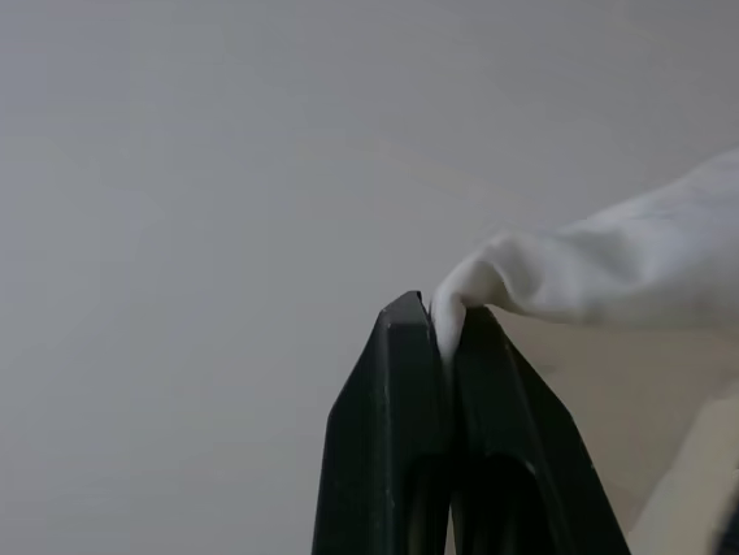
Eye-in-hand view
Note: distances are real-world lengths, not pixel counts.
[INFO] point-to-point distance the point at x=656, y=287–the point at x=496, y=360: 41 millimeters
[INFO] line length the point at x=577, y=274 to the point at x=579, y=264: 3 millimeters
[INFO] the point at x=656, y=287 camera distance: 89 millimeters
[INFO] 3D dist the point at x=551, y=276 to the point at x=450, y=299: 20 millimeters
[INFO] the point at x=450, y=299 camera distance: 78 millimeters
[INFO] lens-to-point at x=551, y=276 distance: 84 millimeters
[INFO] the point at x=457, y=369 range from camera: 68 millimeters
